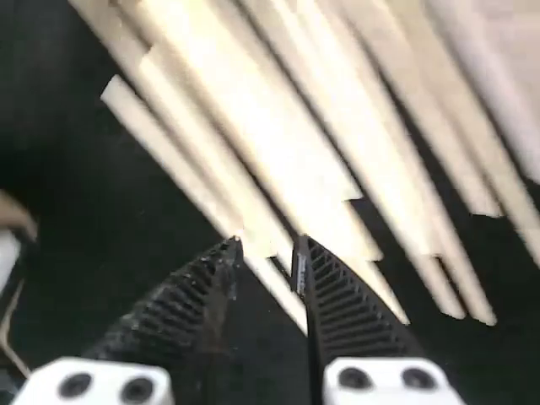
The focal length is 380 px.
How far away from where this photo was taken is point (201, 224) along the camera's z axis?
0.591ft

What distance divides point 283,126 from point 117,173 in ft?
0.257

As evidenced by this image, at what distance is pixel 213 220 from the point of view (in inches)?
7.08

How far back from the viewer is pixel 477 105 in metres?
0.172

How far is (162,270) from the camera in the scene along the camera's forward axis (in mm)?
184

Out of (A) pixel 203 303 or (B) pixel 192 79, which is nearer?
(A) pixel 203 303

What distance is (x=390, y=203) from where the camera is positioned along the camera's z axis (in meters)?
0.179

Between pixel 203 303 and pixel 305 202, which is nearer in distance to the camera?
pixel 203 303

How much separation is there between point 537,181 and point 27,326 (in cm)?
25.4

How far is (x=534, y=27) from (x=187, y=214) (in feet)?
0.505

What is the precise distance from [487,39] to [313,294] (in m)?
0.134

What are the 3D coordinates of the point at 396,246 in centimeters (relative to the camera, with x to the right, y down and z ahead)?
(6.2, 2.4, 18.3)

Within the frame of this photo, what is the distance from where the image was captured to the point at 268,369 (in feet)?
0.640

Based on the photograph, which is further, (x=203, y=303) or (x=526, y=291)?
(x=526, y=291)

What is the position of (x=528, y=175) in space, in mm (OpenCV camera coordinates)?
(122, -10, 178)

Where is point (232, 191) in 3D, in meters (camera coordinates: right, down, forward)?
(-0.015, -0.003, 0.177)

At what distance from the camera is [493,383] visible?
198mm

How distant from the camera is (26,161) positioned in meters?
0.174

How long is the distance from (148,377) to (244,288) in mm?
114

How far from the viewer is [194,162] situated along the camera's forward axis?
0.573 feet
